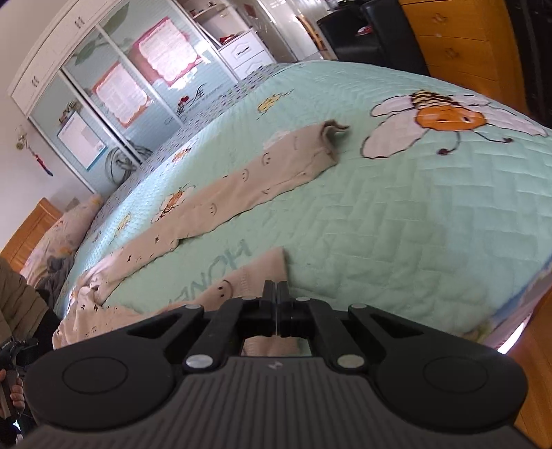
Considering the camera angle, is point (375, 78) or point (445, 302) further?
point (375, 78)

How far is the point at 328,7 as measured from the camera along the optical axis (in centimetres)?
169.1

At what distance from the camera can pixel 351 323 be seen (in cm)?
8.2

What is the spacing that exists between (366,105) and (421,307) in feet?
0.816

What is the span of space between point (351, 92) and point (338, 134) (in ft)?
0.370

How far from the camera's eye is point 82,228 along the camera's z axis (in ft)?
4.710

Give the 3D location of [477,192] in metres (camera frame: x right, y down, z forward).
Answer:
(0.126, -0.021, 0.125)

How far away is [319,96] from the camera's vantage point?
389 millimetres

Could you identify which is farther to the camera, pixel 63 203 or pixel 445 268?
pixel 63 203

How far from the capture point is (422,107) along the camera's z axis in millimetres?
203

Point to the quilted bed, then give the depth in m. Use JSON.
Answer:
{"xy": [379, 224], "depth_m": 0.164}

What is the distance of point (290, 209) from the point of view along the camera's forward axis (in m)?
0.239

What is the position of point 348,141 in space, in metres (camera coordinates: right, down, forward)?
(0.075, -0.086, 0.250)

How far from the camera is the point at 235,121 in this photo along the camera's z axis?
25.33 inches

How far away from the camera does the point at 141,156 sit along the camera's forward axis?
2.445 meters

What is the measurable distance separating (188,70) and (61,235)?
180.2 centimetres

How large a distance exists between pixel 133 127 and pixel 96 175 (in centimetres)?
75.4

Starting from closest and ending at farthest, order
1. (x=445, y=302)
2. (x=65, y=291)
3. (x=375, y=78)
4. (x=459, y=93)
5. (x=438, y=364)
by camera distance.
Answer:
(x=438, y=364) → (x=445, y=302) → (x=459, y=93) → (x=375, y=78) → (x=65, y=291)
